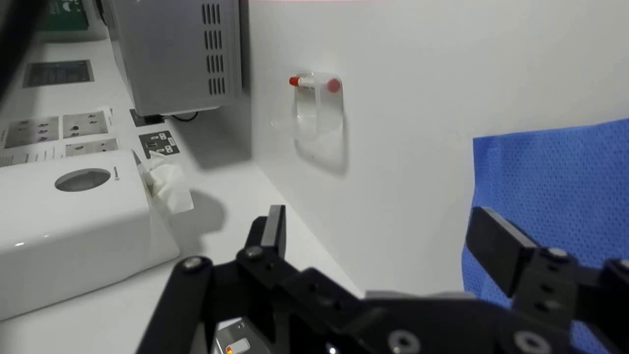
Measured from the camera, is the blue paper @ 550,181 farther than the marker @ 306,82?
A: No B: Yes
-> A: No
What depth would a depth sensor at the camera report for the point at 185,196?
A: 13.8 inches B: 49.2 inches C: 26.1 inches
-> C: 26.1 inches
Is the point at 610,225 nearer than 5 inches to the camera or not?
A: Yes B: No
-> B: No
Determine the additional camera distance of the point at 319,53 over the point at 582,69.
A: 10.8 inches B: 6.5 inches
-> A: 10.8 inches
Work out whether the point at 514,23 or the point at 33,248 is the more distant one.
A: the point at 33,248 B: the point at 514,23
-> A: the point at 33,248
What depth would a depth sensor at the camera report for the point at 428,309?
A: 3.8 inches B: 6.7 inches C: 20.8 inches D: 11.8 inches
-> A: 3.8 inches
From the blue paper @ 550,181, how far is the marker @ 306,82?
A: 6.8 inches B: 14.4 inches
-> B: 14.4 inches
